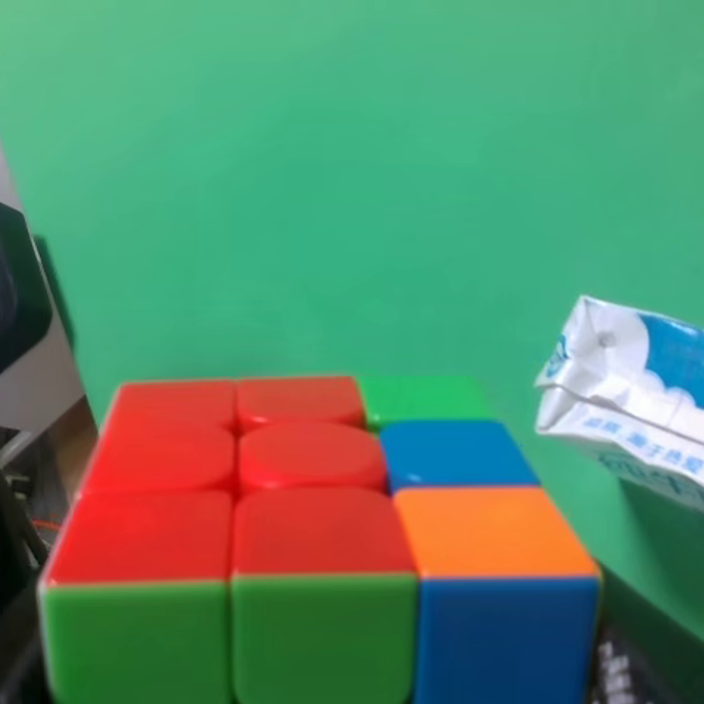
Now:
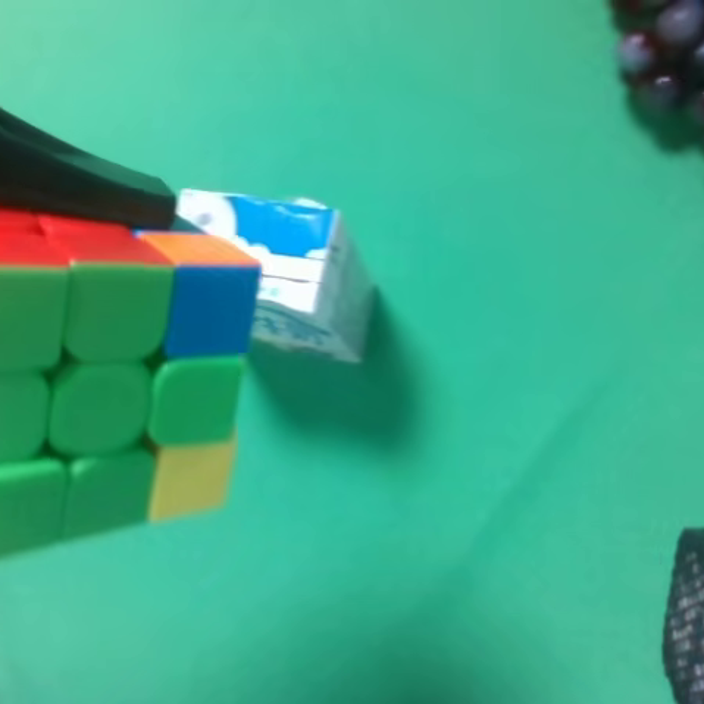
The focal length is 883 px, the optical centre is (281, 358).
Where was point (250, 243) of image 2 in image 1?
[665, 386]
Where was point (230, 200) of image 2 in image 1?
[644, 320]
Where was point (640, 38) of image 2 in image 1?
out of view
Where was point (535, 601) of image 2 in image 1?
out of view
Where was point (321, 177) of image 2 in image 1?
out of view
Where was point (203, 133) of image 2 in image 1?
[619, 200]
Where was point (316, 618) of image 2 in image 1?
out of view
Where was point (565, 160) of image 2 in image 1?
out of view
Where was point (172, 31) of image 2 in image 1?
[602, 72]
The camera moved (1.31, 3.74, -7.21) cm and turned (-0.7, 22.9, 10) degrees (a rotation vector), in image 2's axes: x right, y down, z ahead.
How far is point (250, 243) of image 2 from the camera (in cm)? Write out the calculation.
Match in image 1: (665, 386)
Lens distortion: small
Without the rotation = (665, 386) rotated by (0.7, -22.9, -10) degrees = (290, 341)
Shift in y = 341 - 243 = 98 px
Pixels from centre = 341 - 358 = -17 px
Depth = (focal length * move down - pixels from centre * move ahead) / shift = (883 * 3.74 - (-17) * (-7.21)) / 98 = (3302.42 - 122.57) / 98 = 3179.85 / 98 = 32.4 cm
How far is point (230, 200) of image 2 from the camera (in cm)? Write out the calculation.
Match in image 1: (644, 320)
Lens distortion: small
Without the rotation = (644, 320) rotated by (0.7, -22.9, -10) degrees = (262, 284)
Shift in y = 284 - 200 = 84 px
Pixels from centre = 284 - 358 = -74 px
Depth = (focal length * move down - pixels from centre * move ahead) / shift = (883 * 3.74 - (-74) * (-7.21)) / 84 = (3302.42 - 533.54) / 84 = 2768.88 / 84 = 33.0 cm
